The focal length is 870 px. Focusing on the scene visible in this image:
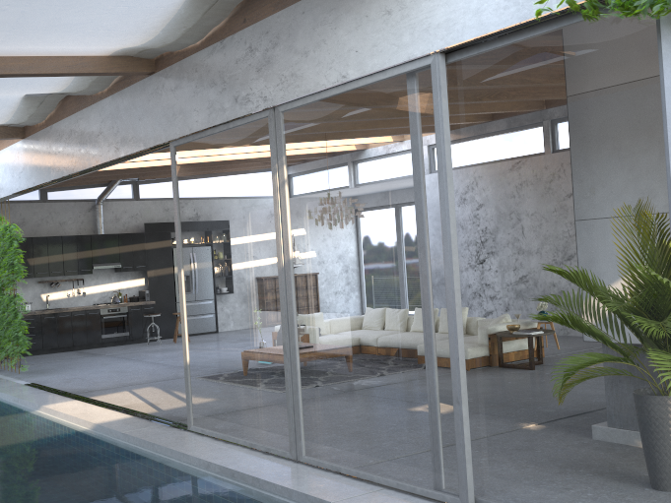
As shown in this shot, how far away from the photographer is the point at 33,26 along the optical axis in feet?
21.4

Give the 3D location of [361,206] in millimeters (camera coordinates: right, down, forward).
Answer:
(171, -306, 5916)

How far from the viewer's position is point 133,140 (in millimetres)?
8825

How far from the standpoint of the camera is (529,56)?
4808 mm

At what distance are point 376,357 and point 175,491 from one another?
5.87ft

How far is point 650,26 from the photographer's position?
13.8ft

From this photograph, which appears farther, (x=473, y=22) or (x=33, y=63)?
(x=33, y=63)

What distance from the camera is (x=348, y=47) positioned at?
5915 mm

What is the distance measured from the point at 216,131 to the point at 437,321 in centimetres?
303

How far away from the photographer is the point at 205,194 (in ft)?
25.2

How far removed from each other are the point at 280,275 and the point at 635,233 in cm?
307

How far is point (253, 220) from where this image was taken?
7.05 m

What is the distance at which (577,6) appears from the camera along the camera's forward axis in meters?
4.38

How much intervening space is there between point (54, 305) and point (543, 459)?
562 inches

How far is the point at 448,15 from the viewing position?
514 centimetres

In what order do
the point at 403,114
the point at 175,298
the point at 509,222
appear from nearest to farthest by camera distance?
the point at 509,222 → the point at 403,114 → the point at 175,298

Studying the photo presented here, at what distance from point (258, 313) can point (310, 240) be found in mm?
975

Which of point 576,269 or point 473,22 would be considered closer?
point 576,269

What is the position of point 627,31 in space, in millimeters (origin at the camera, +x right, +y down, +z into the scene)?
(1415, -1073, 4321)

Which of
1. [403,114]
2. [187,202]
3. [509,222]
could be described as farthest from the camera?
[187,202]

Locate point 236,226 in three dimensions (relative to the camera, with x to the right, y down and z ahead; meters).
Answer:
(-0.82, -0.21, 7.27)

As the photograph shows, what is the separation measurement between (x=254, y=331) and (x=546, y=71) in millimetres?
3397
